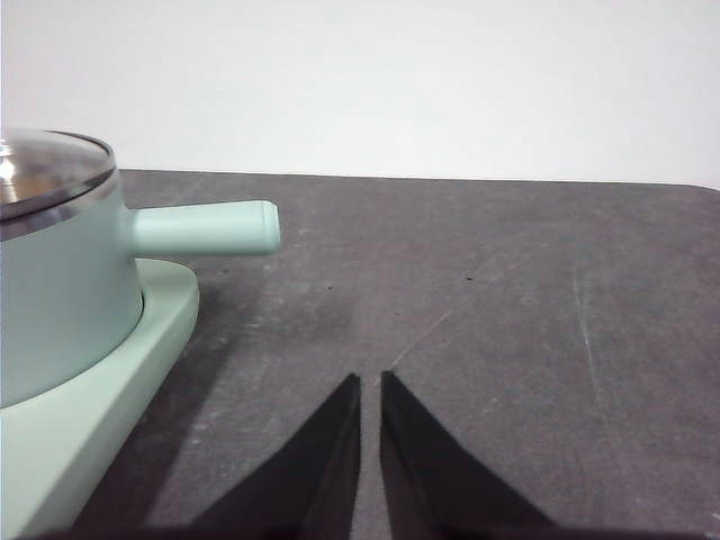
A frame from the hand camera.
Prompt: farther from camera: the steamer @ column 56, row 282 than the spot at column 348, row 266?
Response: no

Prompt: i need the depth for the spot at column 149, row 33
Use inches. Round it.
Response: about 26in

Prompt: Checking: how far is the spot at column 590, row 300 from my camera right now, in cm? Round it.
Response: about 43cm

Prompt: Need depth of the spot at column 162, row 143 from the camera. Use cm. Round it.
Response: about 71cm

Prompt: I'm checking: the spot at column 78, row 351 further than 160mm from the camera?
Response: yes

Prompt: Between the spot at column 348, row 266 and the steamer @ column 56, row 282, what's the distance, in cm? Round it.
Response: about 27cm

